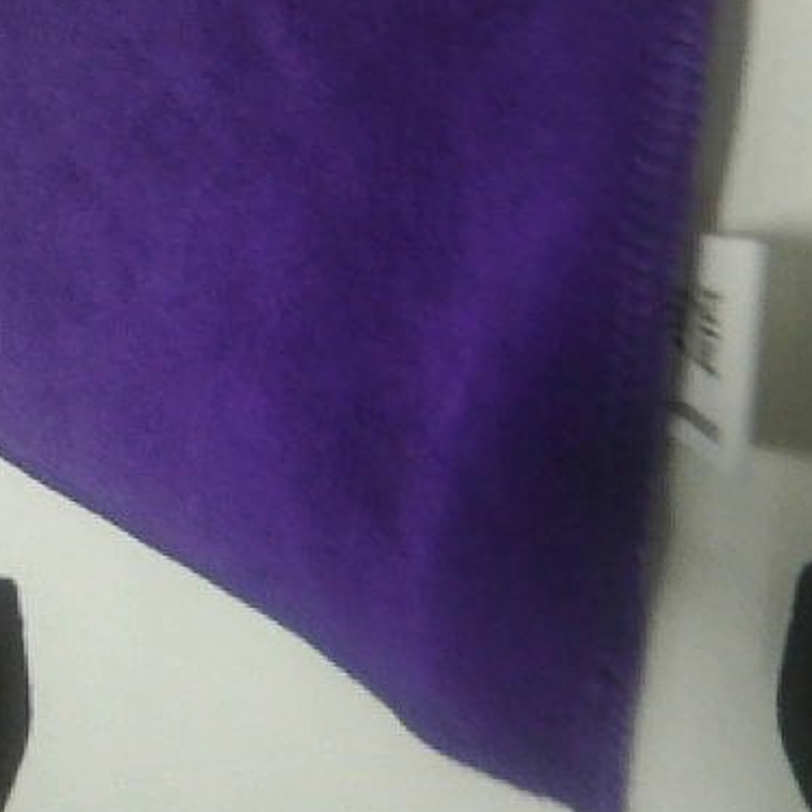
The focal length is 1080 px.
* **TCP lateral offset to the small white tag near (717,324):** 3.2 centimetres right.
